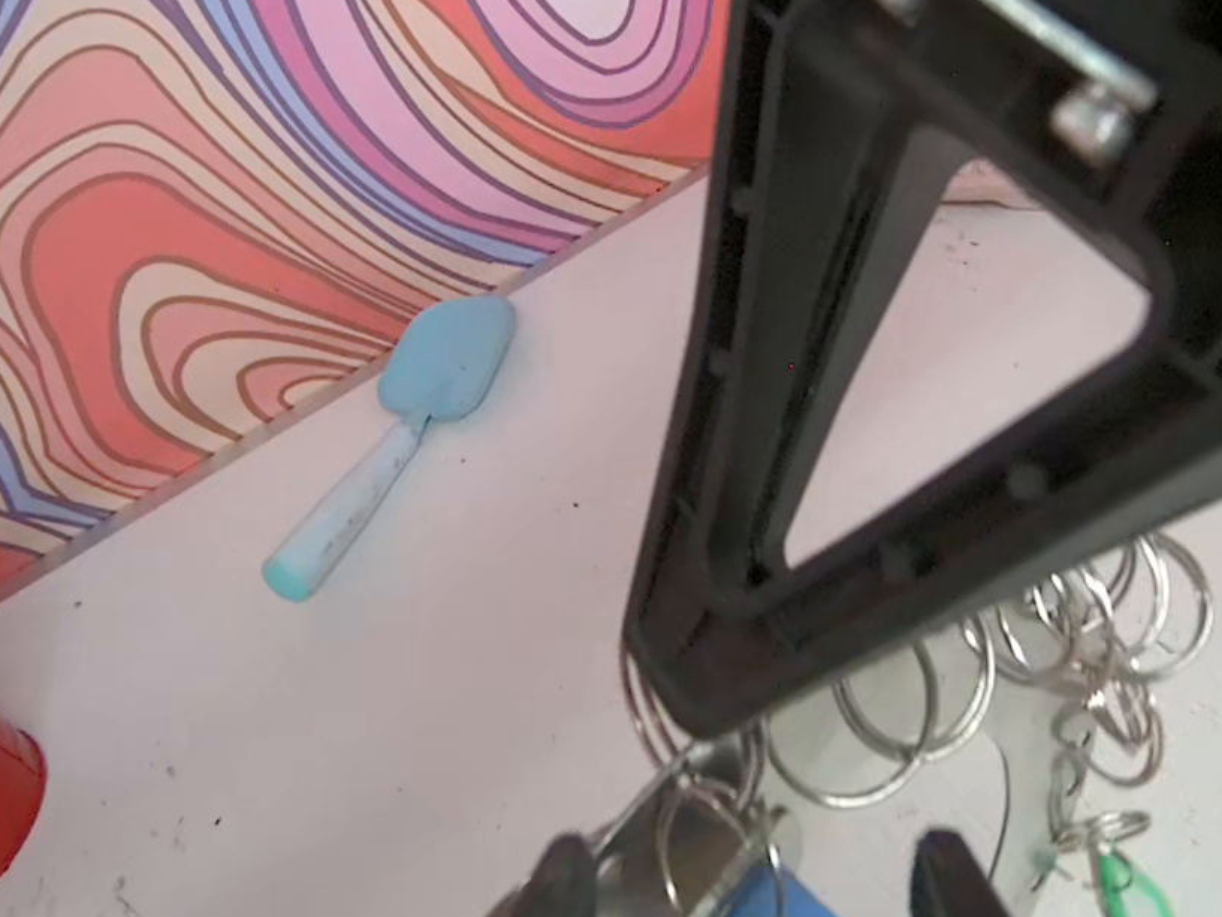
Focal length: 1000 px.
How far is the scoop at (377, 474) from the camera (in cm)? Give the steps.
Real size ≈ 19.3 cm
Endpoints: (303, 600), (484, 297)
Size in the image = √((484 - 303)² + (600 - 297)²) = 353 px
Distance from the camera = focal length × real size / size in the image = 1000 × 19.3 / 353 = 54.7 cm
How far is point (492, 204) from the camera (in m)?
0.653
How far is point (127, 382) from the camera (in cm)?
56.5
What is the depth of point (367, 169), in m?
0.596
